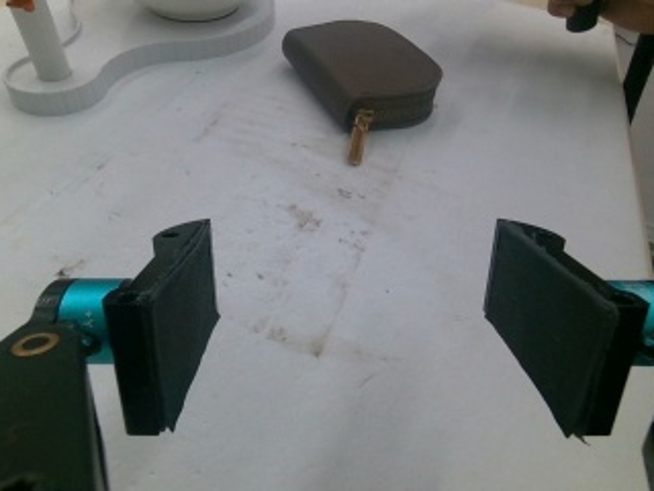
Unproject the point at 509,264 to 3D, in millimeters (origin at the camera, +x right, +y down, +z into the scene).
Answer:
(44, 5, 107)

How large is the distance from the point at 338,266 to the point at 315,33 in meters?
0.194

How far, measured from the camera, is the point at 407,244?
0.230 m

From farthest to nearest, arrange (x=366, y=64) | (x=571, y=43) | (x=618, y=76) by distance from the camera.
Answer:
1. (x=571, y=43)
2. (x=618, y=76)
3. (x=366, y=64)

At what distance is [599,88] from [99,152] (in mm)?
384

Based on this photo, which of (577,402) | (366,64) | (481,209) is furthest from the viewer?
(366,64)

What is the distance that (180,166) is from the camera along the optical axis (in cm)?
25.0

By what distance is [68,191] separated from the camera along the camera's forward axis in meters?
0.229

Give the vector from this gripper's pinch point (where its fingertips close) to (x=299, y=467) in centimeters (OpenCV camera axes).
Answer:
(-1.6, 7.0, 4.0)

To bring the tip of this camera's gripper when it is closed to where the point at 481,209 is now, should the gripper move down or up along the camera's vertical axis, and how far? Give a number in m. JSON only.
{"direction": "up", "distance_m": 0.028}

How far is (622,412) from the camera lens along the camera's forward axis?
0.182 m

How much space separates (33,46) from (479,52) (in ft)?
1.124

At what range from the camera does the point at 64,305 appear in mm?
79

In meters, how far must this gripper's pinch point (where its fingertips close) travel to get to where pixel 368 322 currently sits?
0.087

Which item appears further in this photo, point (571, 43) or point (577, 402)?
point (571, 43)

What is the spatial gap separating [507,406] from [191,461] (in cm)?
12.2

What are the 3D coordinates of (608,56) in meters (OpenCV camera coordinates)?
(0.260, -0.175, 0.417)

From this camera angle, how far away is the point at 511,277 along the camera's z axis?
0.344ft

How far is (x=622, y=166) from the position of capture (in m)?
0.299

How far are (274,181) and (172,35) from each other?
0.165 m

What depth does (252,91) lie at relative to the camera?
31.2 cm

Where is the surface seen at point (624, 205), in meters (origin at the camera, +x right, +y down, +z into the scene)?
(0.179, -0.024, 0.271)

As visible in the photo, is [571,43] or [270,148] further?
[571,43]

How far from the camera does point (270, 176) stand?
0.831 ft

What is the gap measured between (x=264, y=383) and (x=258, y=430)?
0.018 metres

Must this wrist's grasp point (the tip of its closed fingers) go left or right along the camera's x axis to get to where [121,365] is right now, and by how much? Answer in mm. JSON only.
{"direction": "left", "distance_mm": 41}

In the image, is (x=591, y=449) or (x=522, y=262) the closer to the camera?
(x=522, y=262)
